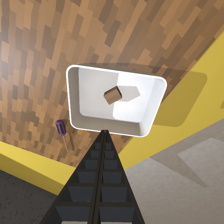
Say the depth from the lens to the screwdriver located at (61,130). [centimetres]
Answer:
27.8 cm
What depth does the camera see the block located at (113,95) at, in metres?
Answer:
0.213 m
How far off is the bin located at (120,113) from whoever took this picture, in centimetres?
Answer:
26.2 cm
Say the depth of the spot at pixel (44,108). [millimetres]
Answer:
270 mm
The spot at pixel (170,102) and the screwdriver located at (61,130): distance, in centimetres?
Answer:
29.4 cm
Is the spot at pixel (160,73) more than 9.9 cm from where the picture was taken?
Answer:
Yes
